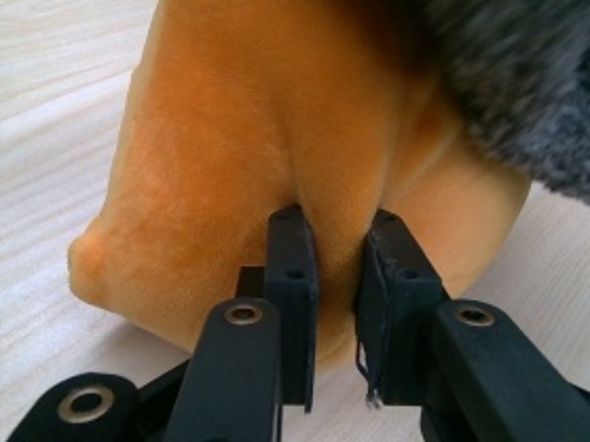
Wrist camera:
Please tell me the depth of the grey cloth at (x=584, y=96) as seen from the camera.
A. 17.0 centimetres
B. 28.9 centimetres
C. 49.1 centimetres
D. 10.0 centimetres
D
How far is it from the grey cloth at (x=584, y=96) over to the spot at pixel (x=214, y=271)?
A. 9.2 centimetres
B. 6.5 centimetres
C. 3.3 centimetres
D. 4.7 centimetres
A
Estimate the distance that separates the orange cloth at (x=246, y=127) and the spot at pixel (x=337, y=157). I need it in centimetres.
2.0 centimetres
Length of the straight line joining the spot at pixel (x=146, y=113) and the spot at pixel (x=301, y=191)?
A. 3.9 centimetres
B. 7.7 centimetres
A
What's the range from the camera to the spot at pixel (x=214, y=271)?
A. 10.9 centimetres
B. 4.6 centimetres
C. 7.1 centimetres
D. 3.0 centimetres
A
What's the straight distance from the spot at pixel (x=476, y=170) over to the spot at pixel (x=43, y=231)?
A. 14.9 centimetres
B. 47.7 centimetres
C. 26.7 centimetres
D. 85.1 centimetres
A
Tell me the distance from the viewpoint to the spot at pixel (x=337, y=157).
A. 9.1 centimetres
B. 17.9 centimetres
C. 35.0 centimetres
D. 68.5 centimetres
A
